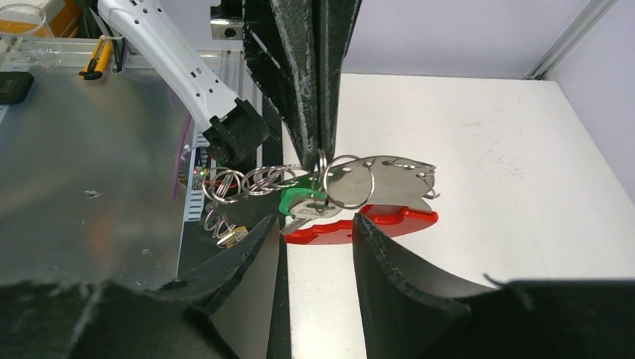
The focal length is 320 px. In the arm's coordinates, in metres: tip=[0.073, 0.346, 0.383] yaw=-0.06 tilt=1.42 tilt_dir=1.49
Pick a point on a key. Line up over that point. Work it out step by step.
Key: pixel (305, 211)
Going straight down, the gripper lands at: (315, 220)
Offset right in the picture ~ -0.004 m
Offset up in the picture ~ 0.004 m
Picture right, in the arm's axes = (cos(yaw), sin(yaw)) = (cos(-0.06), sin(-0.06)) = (0.998, -0.060)
Picture up, in the arm's axes = (-sin(yaw), cos(yaw)) = (0.060, 0.998)
Move = offset right * picture right + offset up * picture up = -0.004 * (0.998, -0.060) + 0.004 * (0.060, 0.998) = (-0.004, 0.004) m
Goal = tip + move = (0.073, 0.346) + (-0.004, 0.004) = (0.069, 0.350) m
Length of the move = sqrt((-0.004)**2 + 0.004**2) = 0.006 m
Lined up before the move (within 0.02 m)? 0.006 < 0.02, so yes
